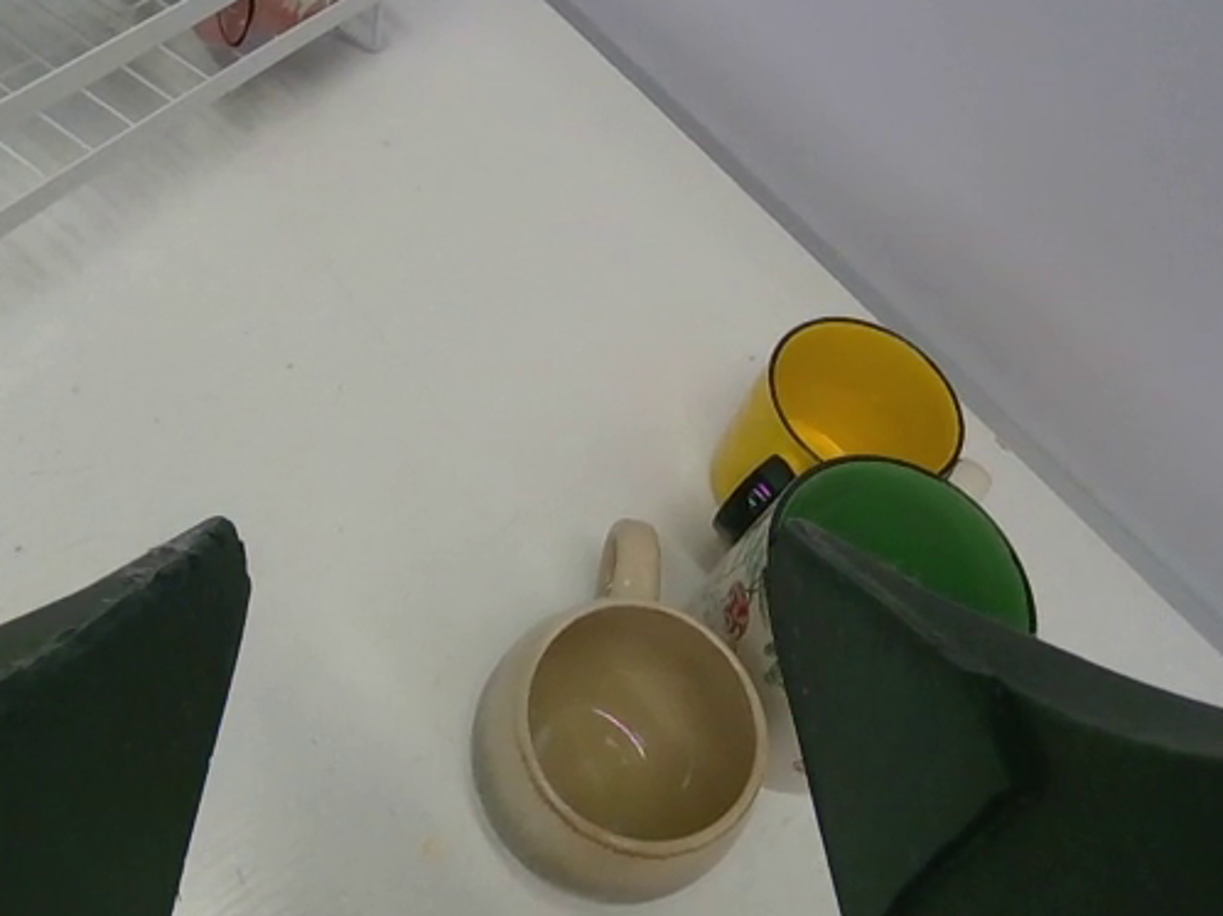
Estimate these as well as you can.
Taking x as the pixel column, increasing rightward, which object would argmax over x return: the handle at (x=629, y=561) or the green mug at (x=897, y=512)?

the green mug

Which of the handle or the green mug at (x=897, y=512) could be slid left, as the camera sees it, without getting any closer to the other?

the handle

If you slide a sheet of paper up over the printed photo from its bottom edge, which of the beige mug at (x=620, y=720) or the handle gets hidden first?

the beige mug

